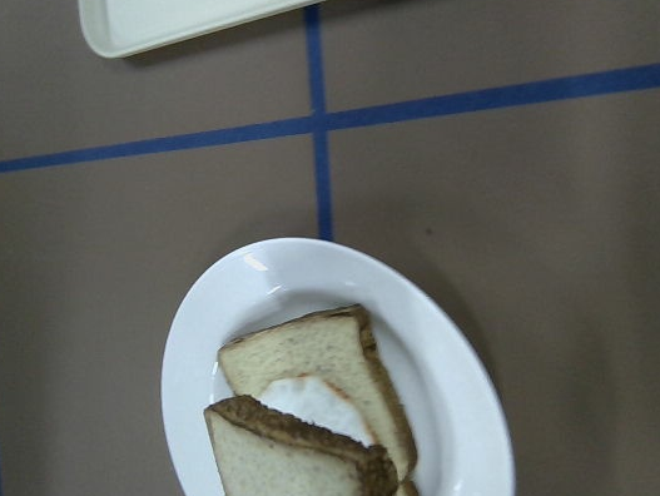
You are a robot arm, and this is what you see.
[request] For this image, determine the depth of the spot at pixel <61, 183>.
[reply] About 47.7 cm.
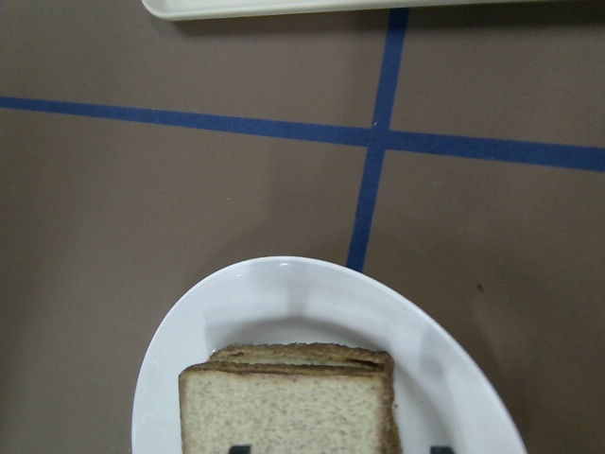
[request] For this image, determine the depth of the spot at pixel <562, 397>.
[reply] About 19.1 cm.
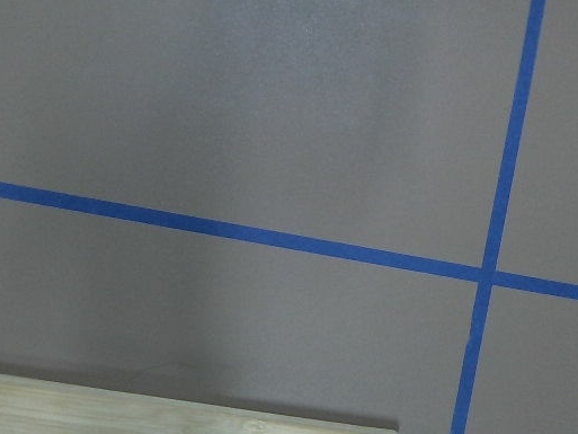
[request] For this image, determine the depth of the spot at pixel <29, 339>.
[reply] About 33.8 cm.
